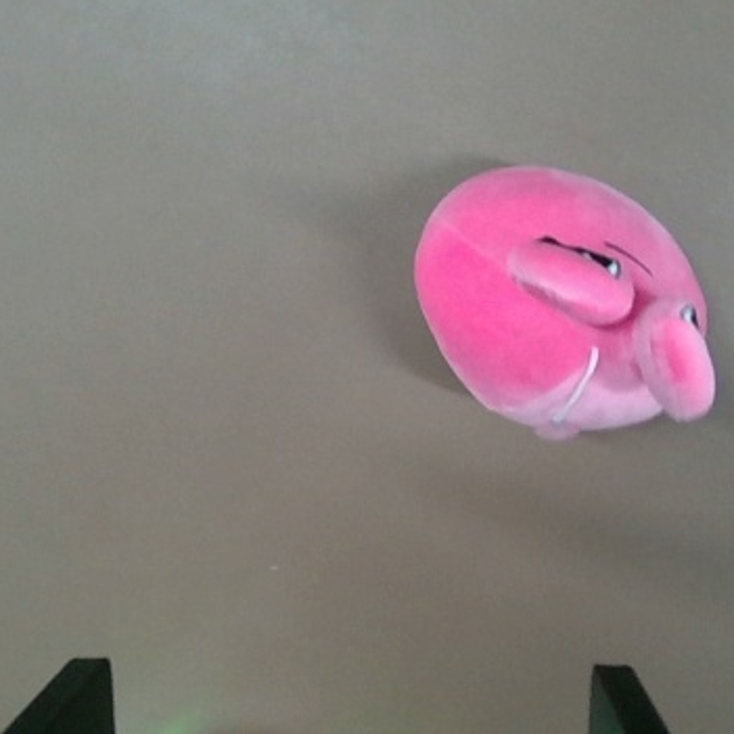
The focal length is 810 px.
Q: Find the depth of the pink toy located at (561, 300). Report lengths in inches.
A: Close to 14.8 in.
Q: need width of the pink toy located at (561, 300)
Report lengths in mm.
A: 156 mm or so.
